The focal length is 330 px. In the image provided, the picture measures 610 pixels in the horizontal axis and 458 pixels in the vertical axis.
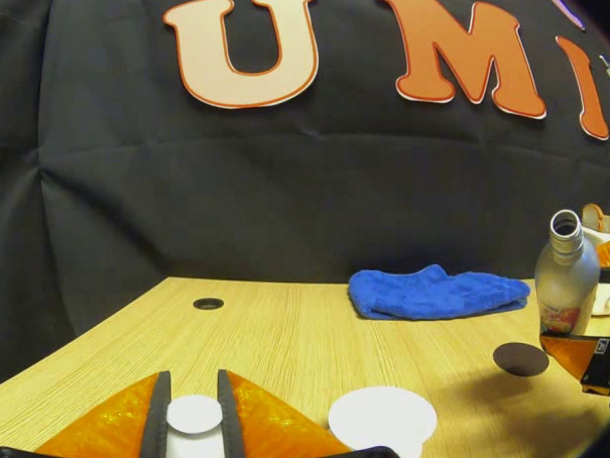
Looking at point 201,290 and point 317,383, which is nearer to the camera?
point 317,383

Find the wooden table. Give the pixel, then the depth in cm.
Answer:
[267, 346], 41.3 cm

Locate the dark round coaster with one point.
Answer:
(520, 359)

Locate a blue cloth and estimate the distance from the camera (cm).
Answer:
(434, 293), 54.8 cm

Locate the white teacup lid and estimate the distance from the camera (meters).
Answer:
(194,452), 0.080 meters

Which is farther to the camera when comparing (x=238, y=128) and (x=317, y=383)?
(x=238, y=128)

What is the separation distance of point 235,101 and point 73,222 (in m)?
0.450

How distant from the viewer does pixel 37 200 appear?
497 mm

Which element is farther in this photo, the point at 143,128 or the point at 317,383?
the point at 143,128

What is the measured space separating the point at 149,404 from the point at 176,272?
0.595 m

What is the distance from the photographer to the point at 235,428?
0.090 metres

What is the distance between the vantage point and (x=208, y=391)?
289mm

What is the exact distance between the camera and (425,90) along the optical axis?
53.3cm

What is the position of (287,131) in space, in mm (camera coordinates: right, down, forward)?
(-22, -201, 573)

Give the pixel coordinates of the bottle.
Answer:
[565, 275]

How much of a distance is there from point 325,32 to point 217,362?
0.647 m

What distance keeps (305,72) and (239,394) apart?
58.5cm

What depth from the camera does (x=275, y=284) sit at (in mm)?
661

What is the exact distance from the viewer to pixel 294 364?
0.368m

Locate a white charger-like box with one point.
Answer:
(608,299)

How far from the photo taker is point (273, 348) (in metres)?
0.406

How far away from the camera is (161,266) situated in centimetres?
64.0

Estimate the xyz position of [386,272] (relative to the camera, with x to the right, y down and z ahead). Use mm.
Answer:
(173, 97, 651)
